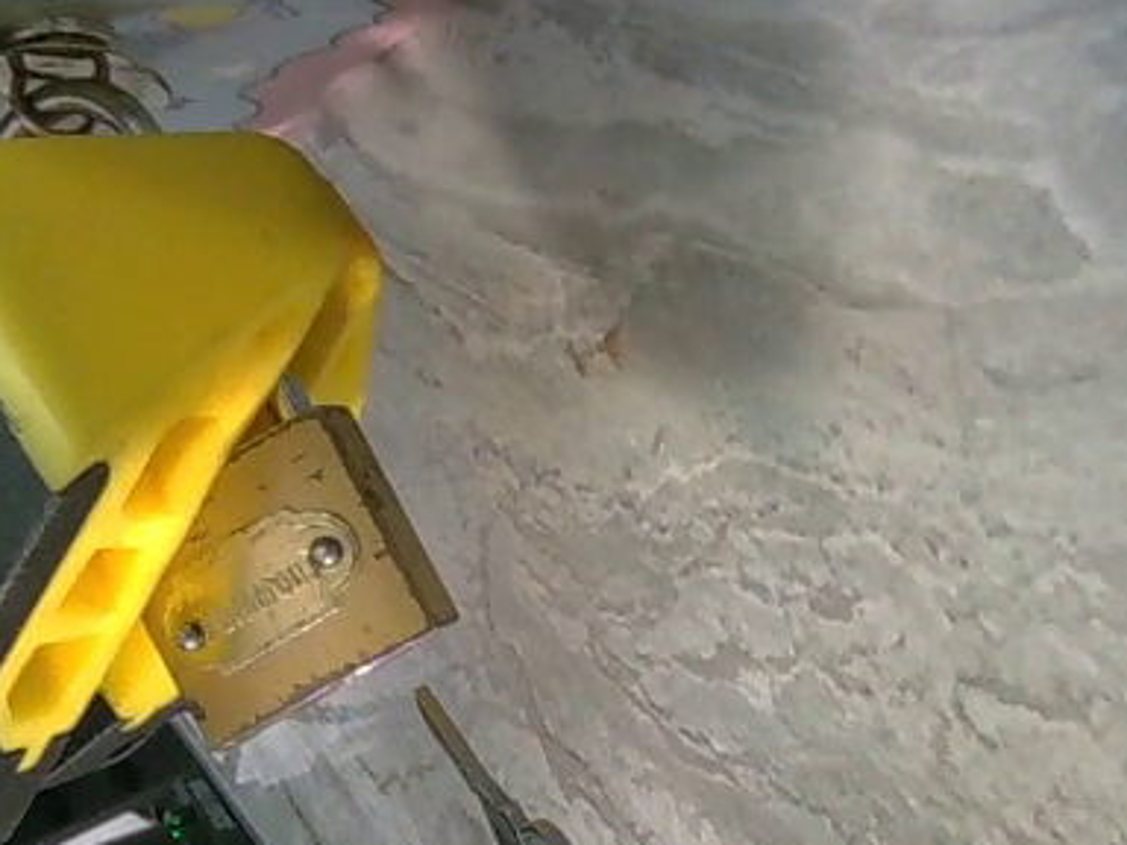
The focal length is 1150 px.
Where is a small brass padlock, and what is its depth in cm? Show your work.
Position in the image: (292, 585)
Endpoints: (153, 639), (398, 500)
Apparent size = sqrt((398 - 153)**2 + (639 - 500)**2) = 282 px
True size ~ 2.9 cm
Distance = focal length * true size / apparent size = 1150 * 2.9 / 282 = 11.8 cm
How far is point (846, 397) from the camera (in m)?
0.093
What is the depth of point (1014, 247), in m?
0.076
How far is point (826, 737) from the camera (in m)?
0.106
